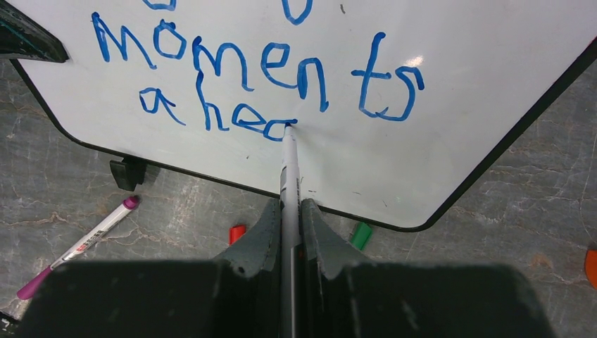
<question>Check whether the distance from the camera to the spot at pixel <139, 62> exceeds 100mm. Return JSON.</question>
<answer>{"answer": true}</answer>
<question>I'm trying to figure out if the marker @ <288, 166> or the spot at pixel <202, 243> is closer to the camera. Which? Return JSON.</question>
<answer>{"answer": "marker @ <288, 166>"}</answer>
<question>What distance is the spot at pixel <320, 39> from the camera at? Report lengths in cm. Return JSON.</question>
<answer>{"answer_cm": 13.8}</answer>
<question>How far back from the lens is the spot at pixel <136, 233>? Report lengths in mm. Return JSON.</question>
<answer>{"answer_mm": 275}</answer>
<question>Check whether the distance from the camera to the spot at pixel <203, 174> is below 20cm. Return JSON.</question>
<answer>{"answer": false}</answer>
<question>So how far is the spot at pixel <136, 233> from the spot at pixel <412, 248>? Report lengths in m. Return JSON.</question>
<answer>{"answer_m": 0.246}</answer>
